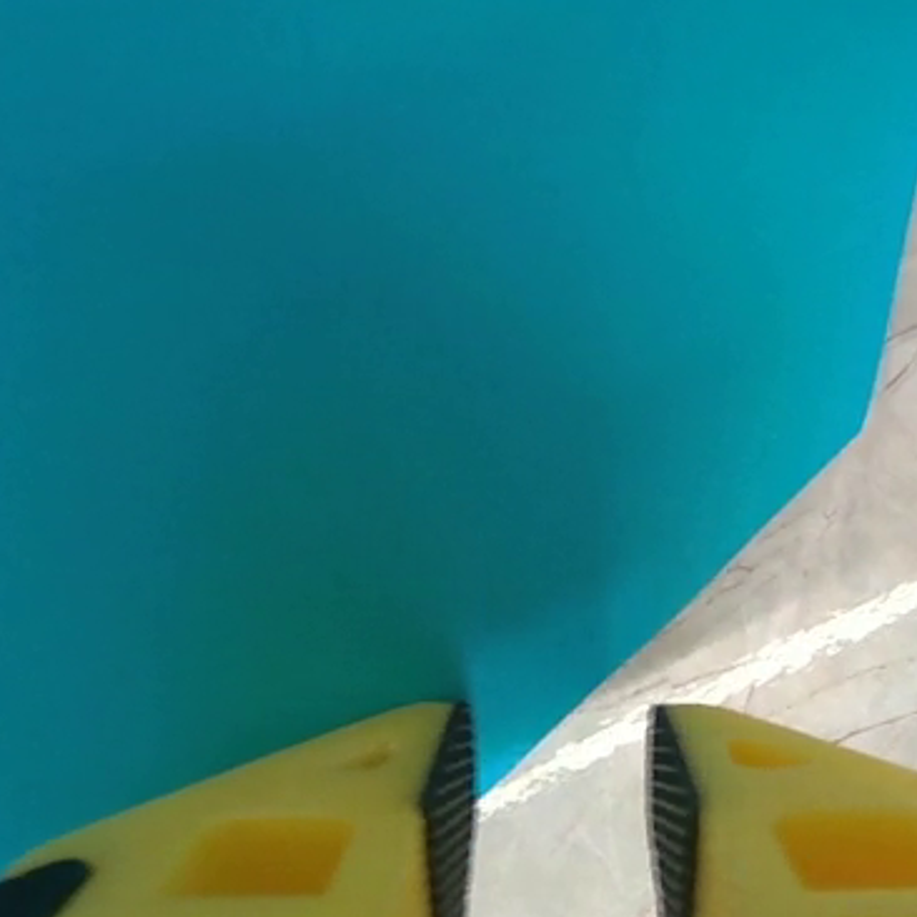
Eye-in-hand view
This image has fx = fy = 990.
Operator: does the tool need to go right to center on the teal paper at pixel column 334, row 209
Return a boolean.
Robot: false
